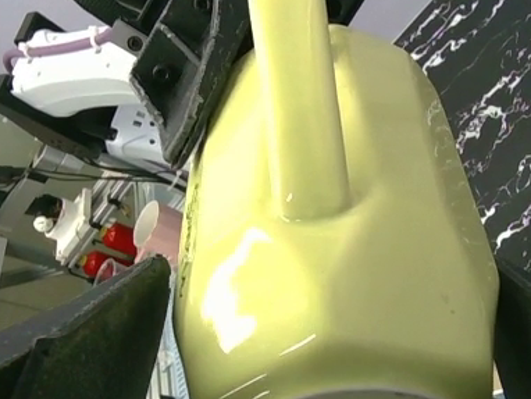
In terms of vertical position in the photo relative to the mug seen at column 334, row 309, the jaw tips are further up.
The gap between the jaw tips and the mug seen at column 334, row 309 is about 0.058 m.
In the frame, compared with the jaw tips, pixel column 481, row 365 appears lower.
